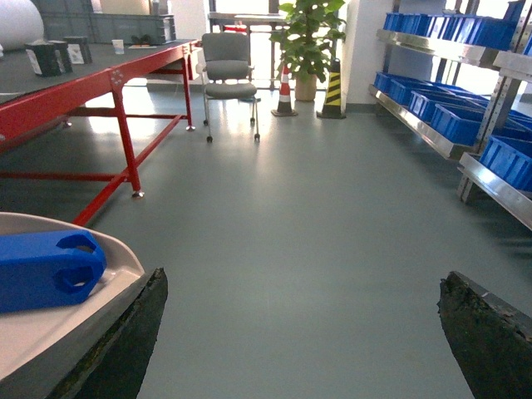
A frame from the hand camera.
Is the tray at pixel (49, 323) less than 11 centimetres away from the gripper tips or not? Yes or no?
Answer: no
